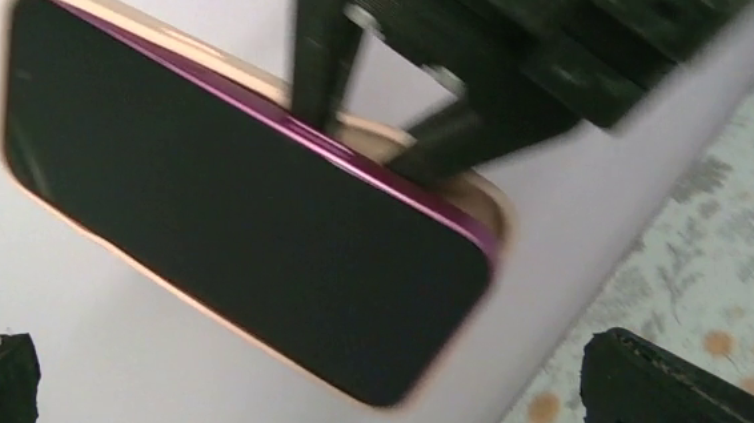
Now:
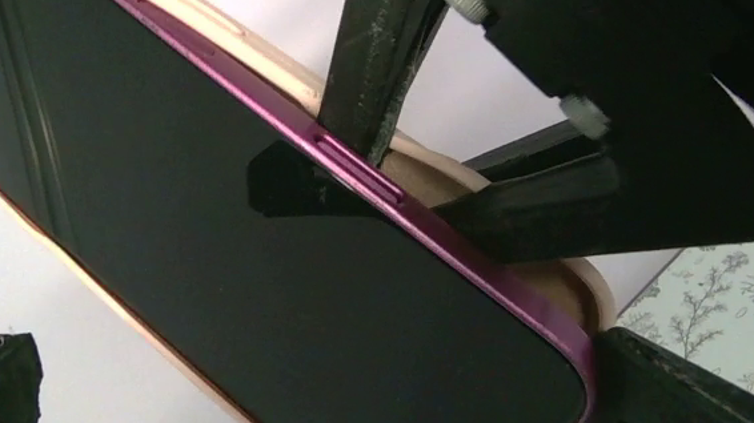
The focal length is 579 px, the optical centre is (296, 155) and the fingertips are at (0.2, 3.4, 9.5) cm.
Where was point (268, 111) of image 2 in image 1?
[249, 107]
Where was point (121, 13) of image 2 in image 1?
[137, 55]
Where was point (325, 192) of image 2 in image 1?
[297, 158]
